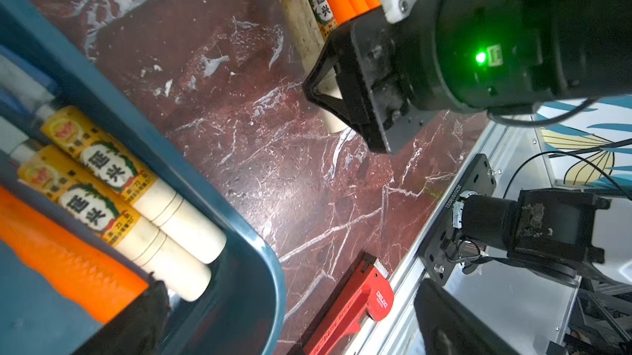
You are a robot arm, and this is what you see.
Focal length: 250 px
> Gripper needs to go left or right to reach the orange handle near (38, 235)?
left
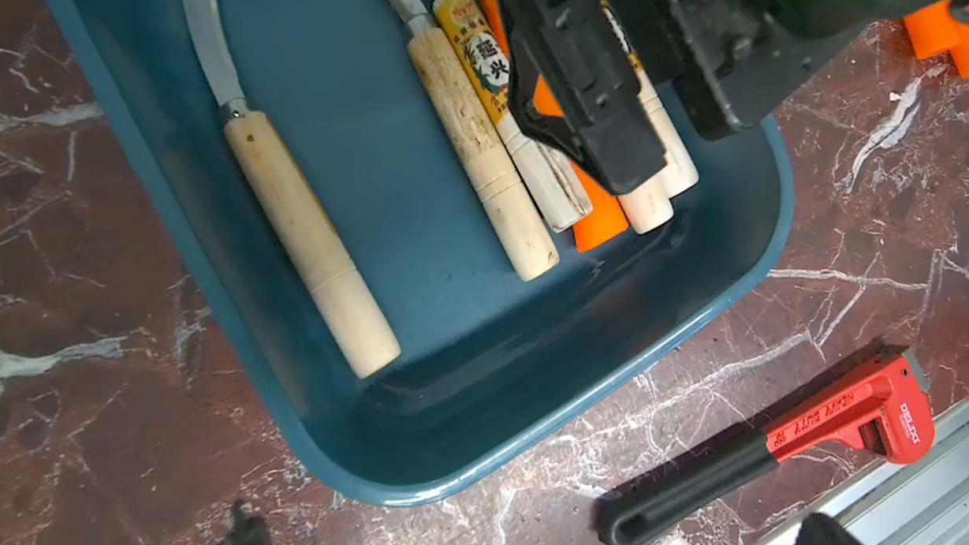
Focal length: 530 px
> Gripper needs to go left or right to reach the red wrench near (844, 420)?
right
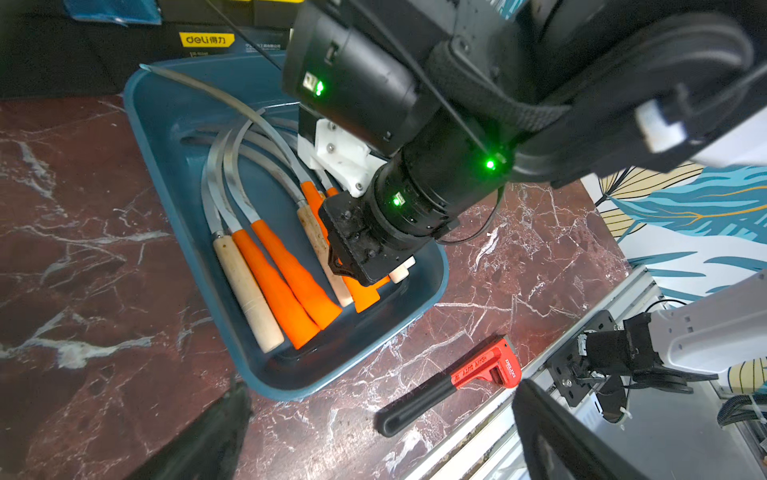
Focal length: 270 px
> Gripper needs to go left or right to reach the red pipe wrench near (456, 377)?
right
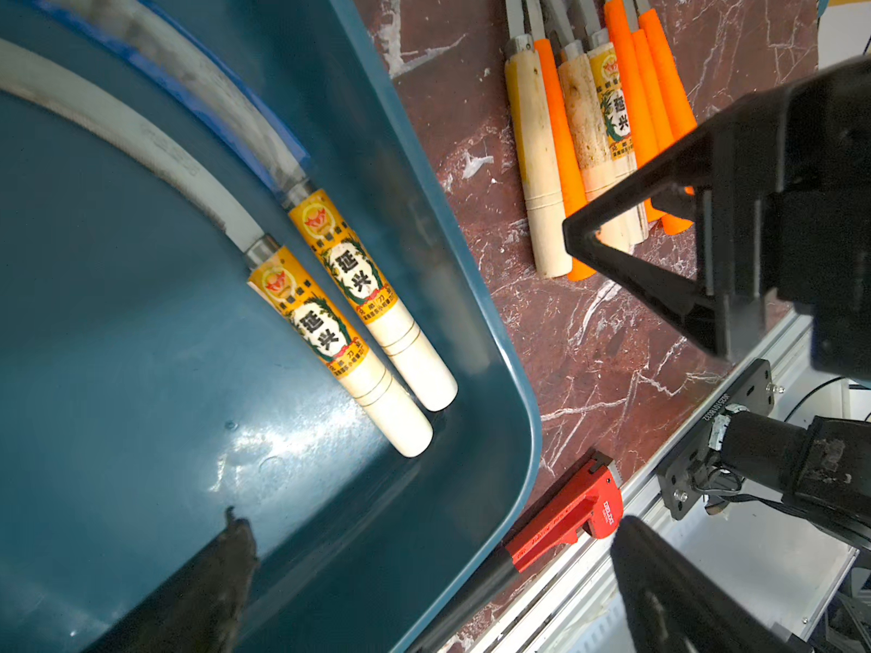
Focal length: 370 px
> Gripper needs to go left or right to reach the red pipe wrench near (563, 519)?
right
